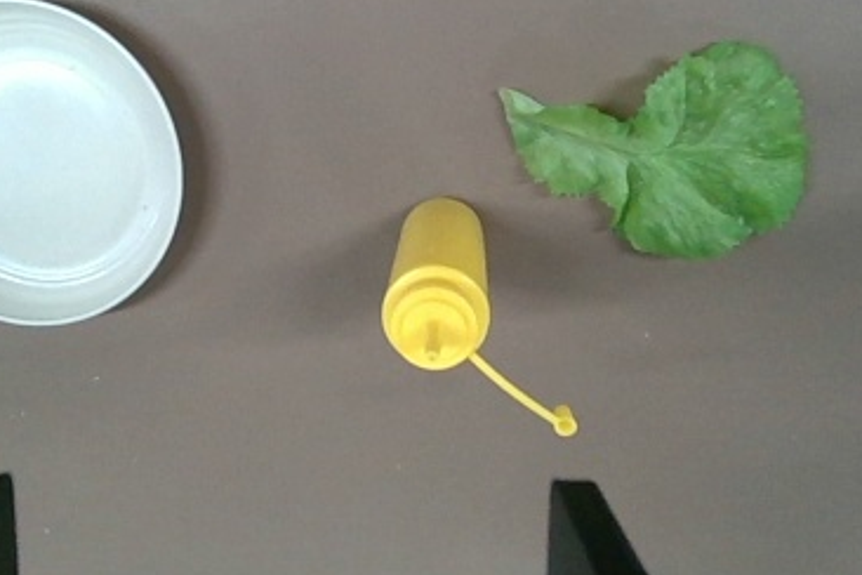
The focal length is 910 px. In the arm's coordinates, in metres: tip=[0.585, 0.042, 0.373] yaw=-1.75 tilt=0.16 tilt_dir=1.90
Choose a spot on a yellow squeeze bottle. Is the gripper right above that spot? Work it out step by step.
Yellow squeeze bottle: pixel (434, 312)
Going straight down, the gripper lands at: (413, 149)
Offset right in the image ~ 0.018 m
Offset up in the image ~ -0.044 m
Image right, in the arm's axes = (cos(yaw), sin(yaw)) = (cos(-1.75), sin(-1.75)) = (-0.178, -0.984)
Image up, in the arm's axes = (-sin(yaw), cos(yaw)) = (0.984, -0.178)
Move = offset right * image right + offset up * image up = 0.018 * (-0.178, -0.984) + (-0.044) * (0.984, -0.178) = (-0.046, -0.010) m
New position = tip + move = (0.585, 0.042) + (-0.046, -0.010) = (0.539, 0.032) m
Distance to move = sqrt((-0.046)**2 + (-0.010)**2) = 0.047 m
Lined up (within 0.02 m)? 0.047 >= 0.02, so no
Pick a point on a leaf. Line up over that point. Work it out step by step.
Leaf: pixel (707, 163)
Going straight down, the gripper lands at: (413, 149)
Offset right in the image ~ 0.162 m
Offset up in the image ~ -0.004 m
Image right, in the arm's axes = (cos(yaw), sin(yaw)) = (cos(-1.75), sin(-1.75)) = (-0.178, -0.984)
Image up, in the arm's axes = (-sin(yaw), cos(yaw)) = (0.984, -0.178)
Move = offset right * image right + offset up * image up = 0.162 * (-0.178, -0.984) + (-0.004) * (0.984, -0.178) = (-0.033, -0.159) m
New position = tip + move = (0.585, 0.042) + (-0.033, -0.159) = (0.552, -0.117) m
Distance to move = sqrt((-0.033)**2 + (-0.159)**2) = 0.162 m
Already lined up (within 0.02 m)? 0.162 >= 0.02, so no
